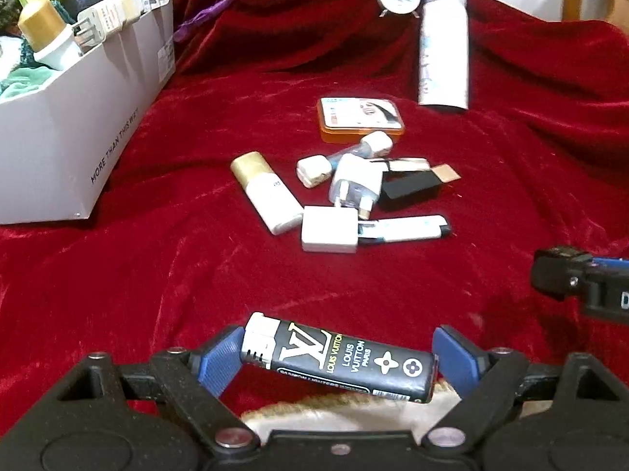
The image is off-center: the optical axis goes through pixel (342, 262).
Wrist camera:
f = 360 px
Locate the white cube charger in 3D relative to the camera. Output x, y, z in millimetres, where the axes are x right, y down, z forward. (-8, -7, 261)
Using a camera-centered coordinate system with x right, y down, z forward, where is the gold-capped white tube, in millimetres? (-59, -43, 282)
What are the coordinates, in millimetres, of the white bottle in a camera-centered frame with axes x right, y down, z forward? (128, -238, 397)
